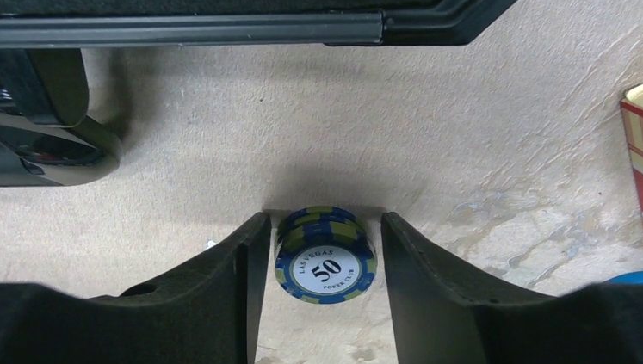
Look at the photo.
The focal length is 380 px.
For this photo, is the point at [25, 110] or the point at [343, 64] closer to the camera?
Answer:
the point at [25, 110]
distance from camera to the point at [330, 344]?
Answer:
approx. 0.201 meters
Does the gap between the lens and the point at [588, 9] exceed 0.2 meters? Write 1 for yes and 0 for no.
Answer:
0
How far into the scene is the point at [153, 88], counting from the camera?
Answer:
approx. 0.122 meters
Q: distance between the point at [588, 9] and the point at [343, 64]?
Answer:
approx. 0.076 meters
